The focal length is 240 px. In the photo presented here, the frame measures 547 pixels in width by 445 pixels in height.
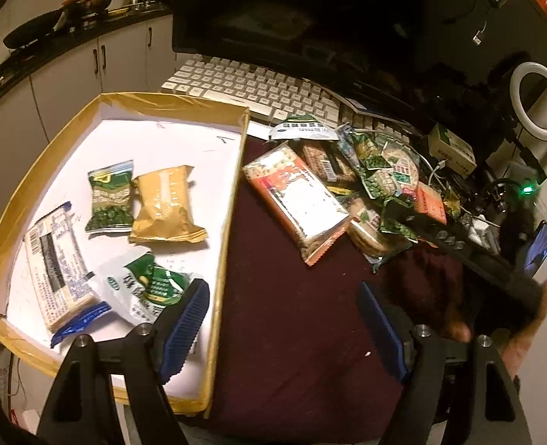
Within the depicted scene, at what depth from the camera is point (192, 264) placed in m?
0.179

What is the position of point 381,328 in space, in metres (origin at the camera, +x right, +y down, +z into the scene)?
(0.042, 0.041, 0.079)

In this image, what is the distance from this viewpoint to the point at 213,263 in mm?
184

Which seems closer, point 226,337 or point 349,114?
point 226,337

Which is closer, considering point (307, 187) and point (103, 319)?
point (103, 319)

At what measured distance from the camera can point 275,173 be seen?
0.227m

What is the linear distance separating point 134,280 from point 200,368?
75 mm

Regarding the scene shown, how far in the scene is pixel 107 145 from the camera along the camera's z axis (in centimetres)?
22.7

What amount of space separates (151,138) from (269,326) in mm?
247

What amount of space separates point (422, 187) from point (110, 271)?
376 mm

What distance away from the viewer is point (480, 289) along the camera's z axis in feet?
0.379

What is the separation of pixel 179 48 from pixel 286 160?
33.1cm

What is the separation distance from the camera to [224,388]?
0.435 ft

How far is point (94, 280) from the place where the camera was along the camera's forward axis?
0.363 ft

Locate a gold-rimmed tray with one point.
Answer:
(231, 183)

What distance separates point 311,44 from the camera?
0.298m

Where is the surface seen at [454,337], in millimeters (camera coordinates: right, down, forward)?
(144, 93, 131)

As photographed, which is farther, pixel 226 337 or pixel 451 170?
pixel 451 170
